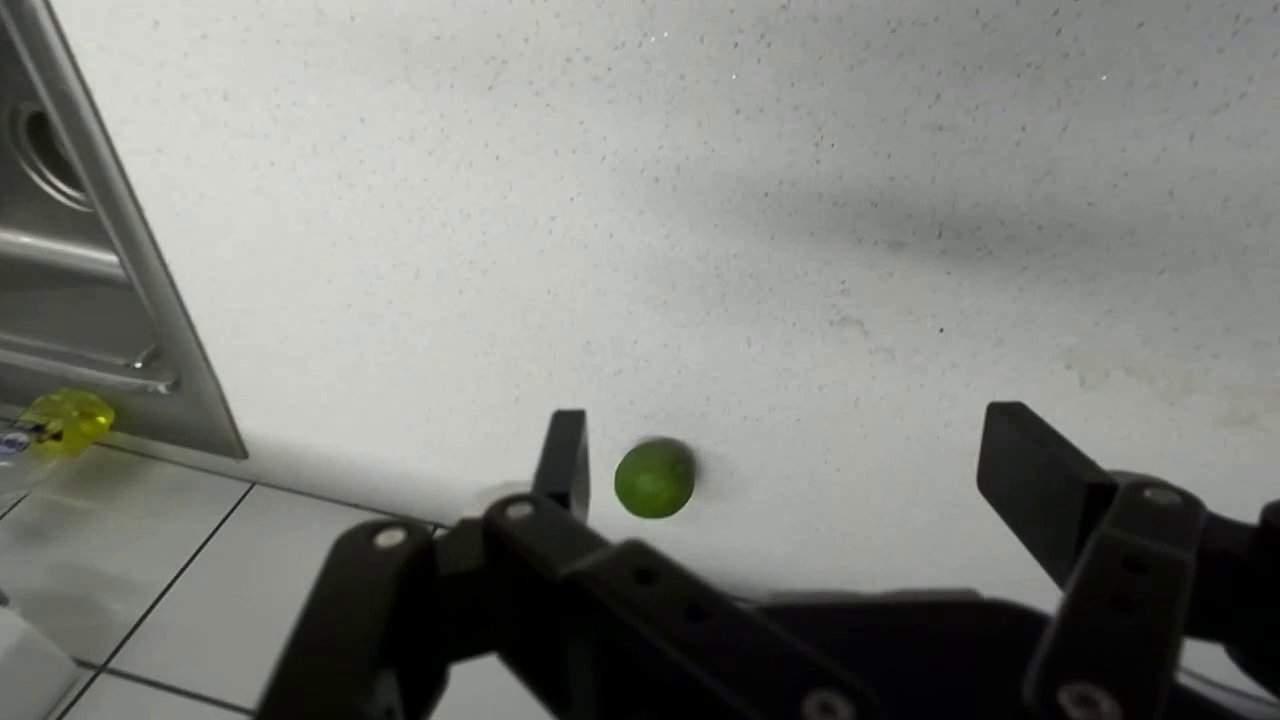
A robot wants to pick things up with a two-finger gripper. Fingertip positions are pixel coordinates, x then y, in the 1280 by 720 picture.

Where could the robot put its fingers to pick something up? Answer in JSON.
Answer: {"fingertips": [[612, 462], [700, 480]]}

